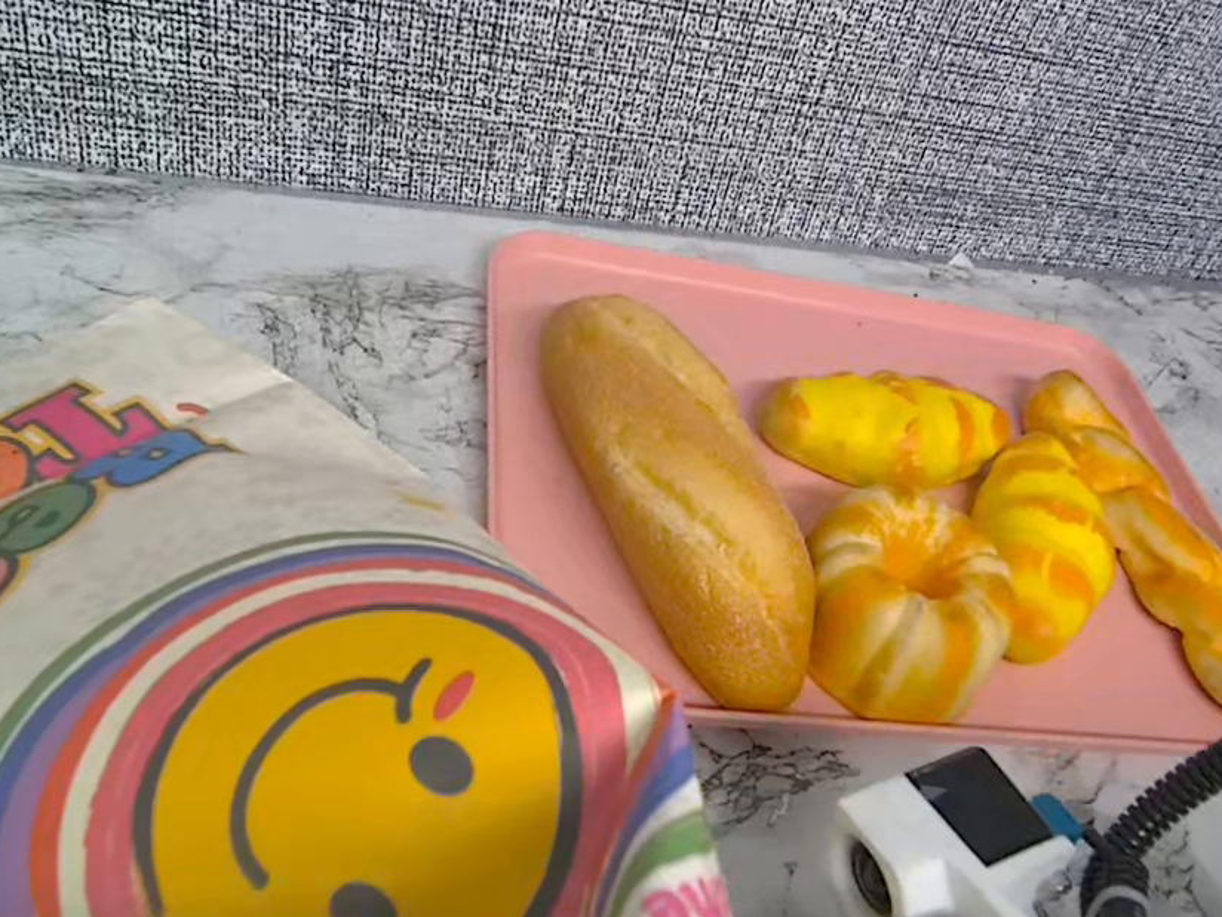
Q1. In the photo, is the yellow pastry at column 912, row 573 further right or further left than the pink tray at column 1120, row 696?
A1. left

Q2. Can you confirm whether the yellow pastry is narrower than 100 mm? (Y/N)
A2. Y.

